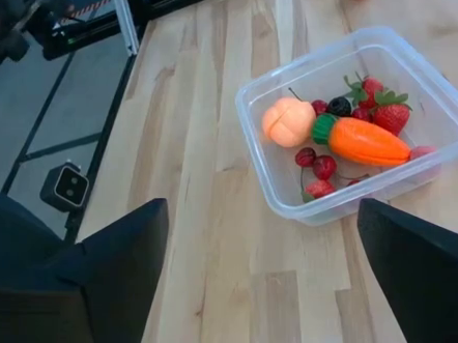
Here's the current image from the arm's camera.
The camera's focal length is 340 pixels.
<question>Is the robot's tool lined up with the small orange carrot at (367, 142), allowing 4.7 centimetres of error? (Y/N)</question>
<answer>N.</answer>
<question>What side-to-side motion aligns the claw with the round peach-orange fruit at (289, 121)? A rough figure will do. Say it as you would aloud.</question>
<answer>Four centimetres right.</answer>
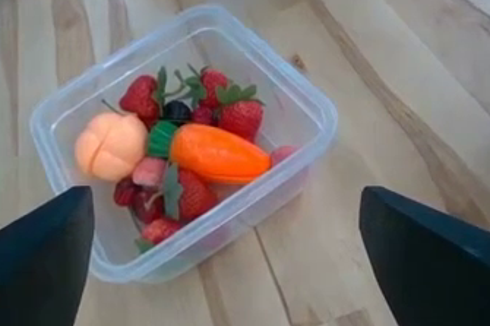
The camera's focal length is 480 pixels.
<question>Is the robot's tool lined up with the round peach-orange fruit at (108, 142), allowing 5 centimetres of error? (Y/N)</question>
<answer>N.</answer>
